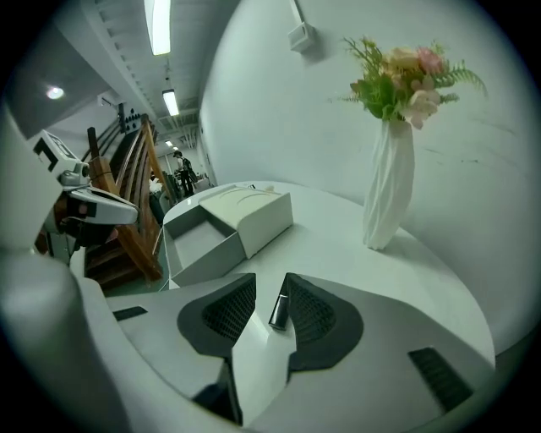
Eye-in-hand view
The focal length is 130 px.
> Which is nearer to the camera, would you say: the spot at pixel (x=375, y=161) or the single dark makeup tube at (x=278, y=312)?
The single dark makeup tube at (x=278, y=312)
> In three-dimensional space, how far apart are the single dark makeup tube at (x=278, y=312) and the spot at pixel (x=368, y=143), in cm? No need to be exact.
42 cm
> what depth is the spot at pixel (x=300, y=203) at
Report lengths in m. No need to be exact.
0.41 m
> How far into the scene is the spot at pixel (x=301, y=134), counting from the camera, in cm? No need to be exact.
45 cm
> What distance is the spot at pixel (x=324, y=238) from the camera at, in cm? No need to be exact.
25 cm
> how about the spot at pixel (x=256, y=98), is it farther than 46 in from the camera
Nope
